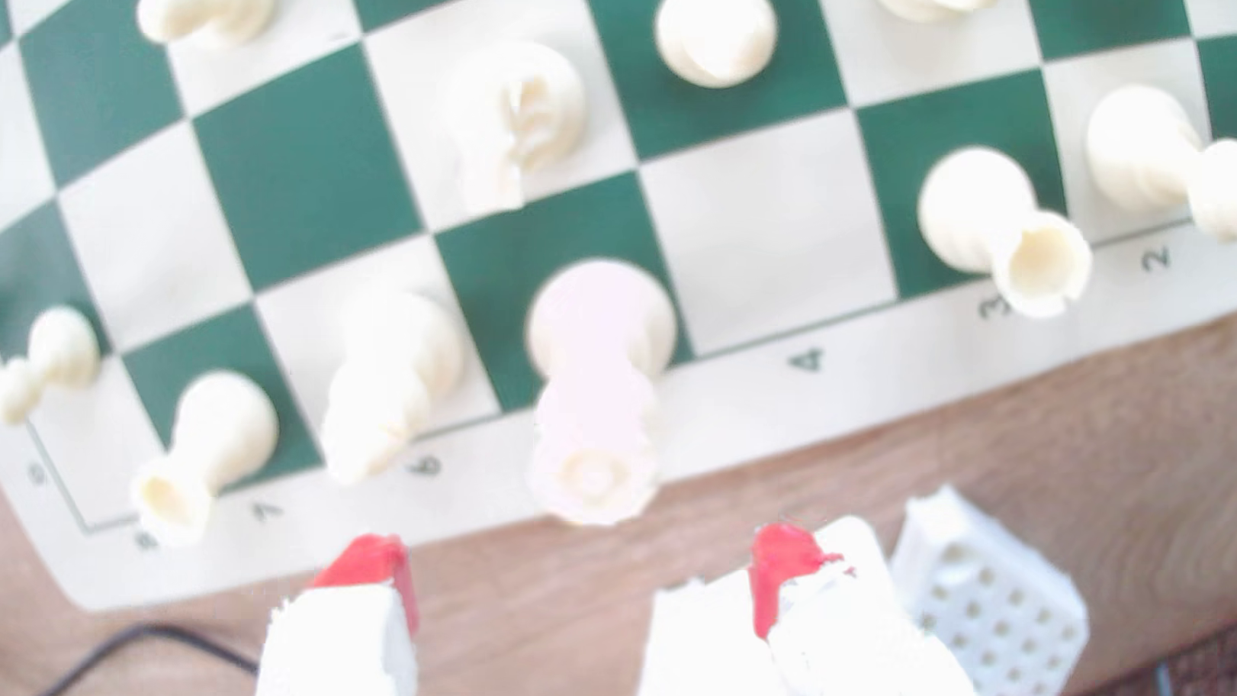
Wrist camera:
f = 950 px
**Question:** Teleop here, how wide is the queen so I can set the jaws? Reply in plain English.
**Answer:** It's about 1.7 centimetres across.

